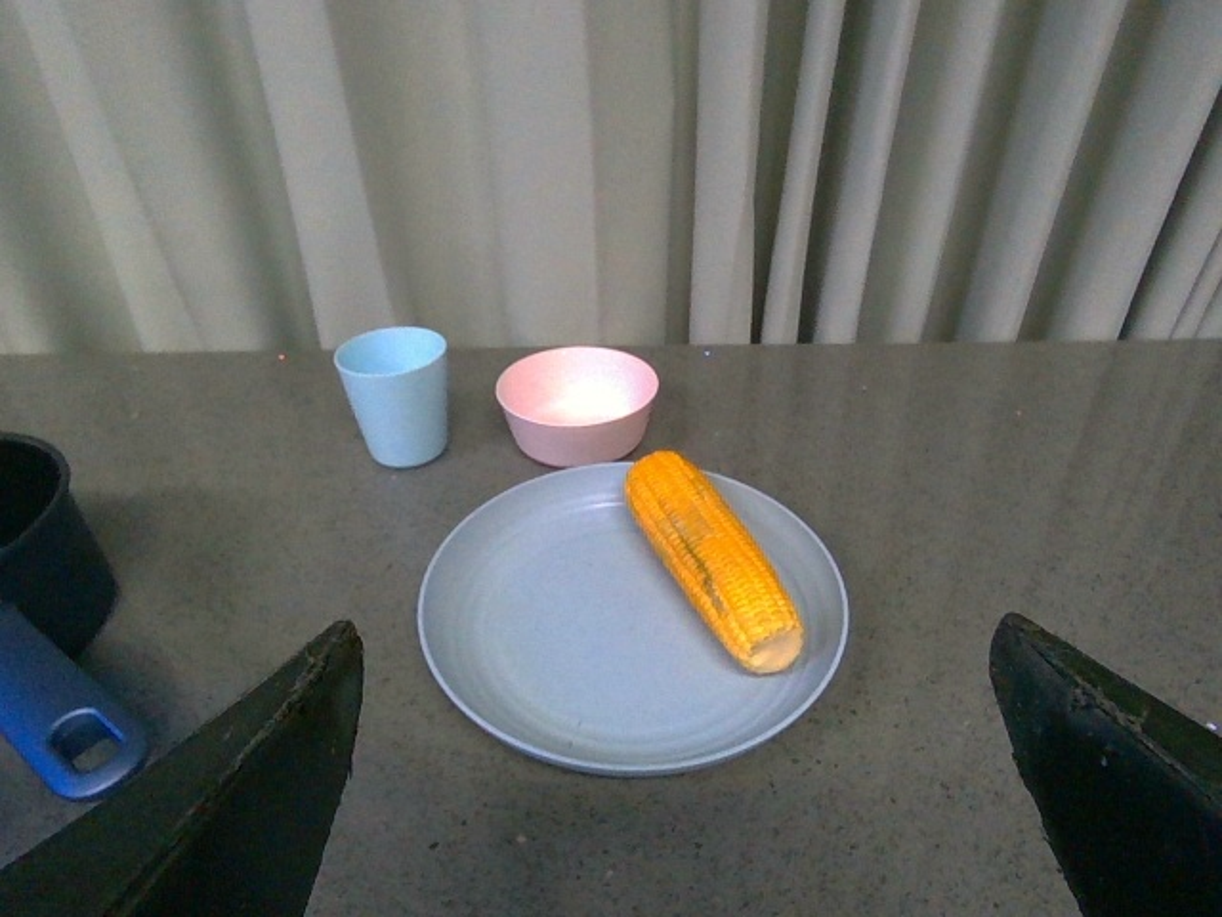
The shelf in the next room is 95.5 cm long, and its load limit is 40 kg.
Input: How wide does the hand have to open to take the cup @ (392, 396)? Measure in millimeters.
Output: 67 mm
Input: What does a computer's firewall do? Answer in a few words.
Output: Filters network traffic
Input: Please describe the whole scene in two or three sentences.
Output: A yellow ear of corn rests on a round, grey-blue plate on a dark speckled surface, with a light blue cup and a pink bowl behind it. A dark container and a blue handle with a hole in it are partly visible on the left. Pale curtains hang in the background, and two dark gripper fingers show at the bottom corners.
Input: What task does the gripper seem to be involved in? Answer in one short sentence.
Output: It seems to be picking up or placing food and tableware on a table.
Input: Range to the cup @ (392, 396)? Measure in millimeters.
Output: 509 mm
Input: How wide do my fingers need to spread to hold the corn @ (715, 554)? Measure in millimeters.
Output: 46 mm
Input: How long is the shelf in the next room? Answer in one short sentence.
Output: The shelf in the next room is 95.5 cm long.
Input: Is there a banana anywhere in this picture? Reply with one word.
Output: No
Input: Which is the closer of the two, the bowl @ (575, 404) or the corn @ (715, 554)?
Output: the corn
